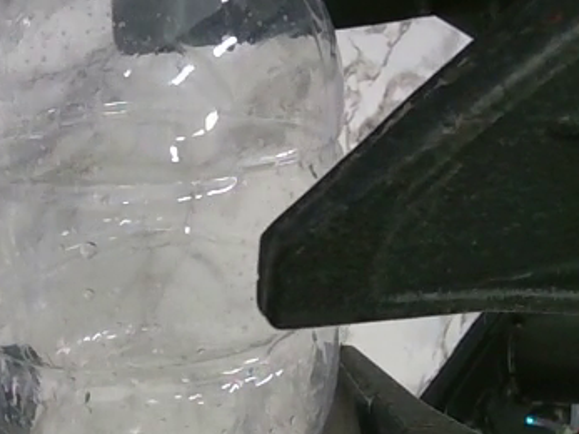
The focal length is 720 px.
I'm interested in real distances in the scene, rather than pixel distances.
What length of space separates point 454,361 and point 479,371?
23 mm

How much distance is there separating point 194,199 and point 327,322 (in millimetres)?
25

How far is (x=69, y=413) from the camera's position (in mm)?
94

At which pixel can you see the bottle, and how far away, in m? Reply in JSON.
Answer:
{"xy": [147, 194], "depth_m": 0.091}

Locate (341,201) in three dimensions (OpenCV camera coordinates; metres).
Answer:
(0.005, -0.002, 0.077)

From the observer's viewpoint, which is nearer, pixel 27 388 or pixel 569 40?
pixel 569 40

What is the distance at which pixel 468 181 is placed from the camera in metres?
0.078

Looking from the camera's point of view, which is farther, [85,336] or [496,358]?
[496,358]

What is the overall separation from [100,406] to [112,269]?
19mm

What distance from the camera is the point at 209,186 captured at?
9.5cm

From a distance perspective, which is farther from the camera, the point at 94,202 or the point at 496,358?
the point at 496,358

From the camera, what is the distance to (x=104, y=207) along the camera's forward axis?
0.090 meters

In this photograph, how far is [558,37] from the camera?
74mm

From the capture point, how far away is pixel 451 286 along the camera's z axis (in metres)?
0.085

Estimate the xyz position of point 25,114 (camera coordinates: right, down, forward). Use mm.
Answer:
(-33, -13, 87)

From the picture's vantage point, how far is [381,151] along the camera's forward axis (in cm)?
7.7

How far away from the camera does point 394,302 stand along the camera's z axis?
0.083m

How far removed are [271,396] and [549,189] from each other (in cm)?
4.6
